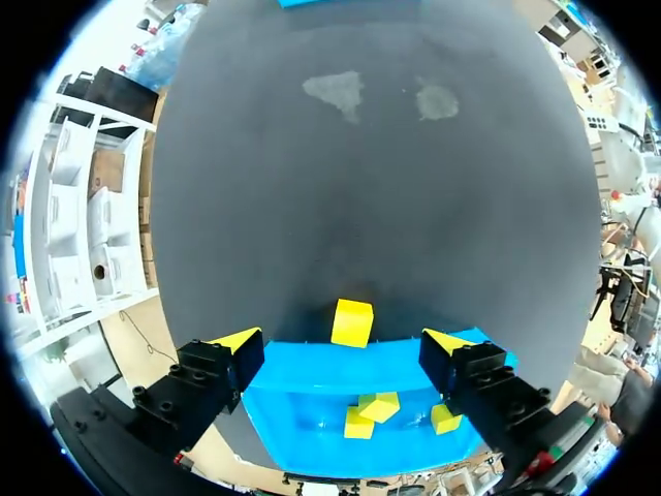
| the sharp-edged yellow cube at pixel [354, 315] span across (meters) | 0.03 |
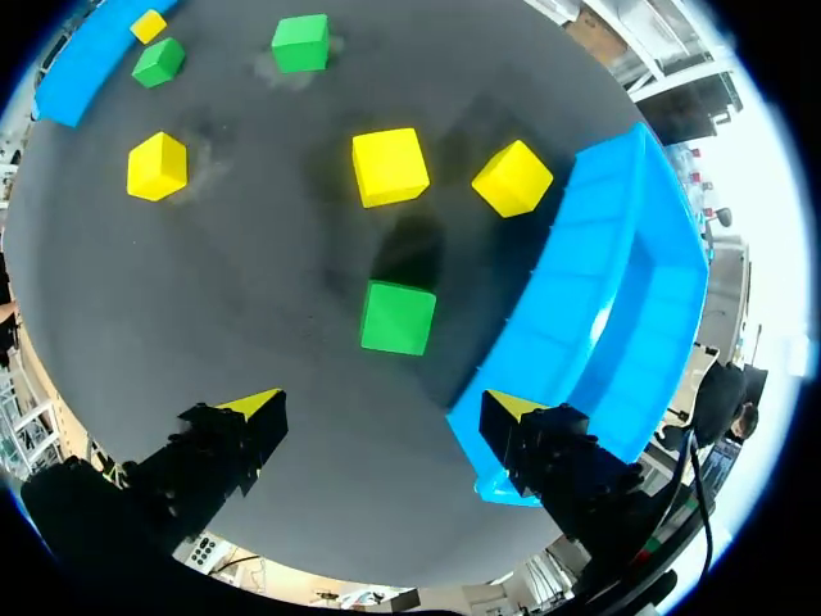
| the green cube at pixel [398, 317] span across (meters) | 0.03 |
